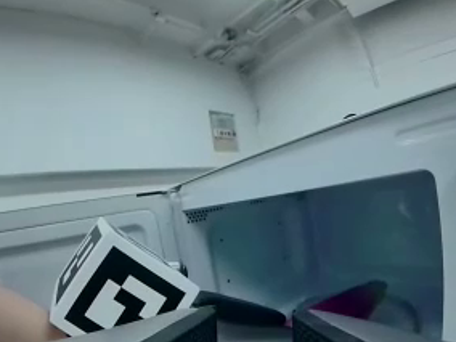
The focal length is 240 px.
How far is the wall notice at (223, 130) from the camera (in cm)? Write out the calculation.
True size: about 52.1 cm
Edge pixels: (221, 113), (227, 151)
Size in the image = sqrt((227 - 221)^2 + (151 - 113)^2) = 38 px
Depth = focal length * true size / size in the image = 240 * 52.1 / 38 = 329.1 cm
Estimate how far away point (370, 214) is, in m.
0.389
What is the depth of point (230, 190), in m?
0.219
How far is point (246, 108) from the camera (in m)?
3.457
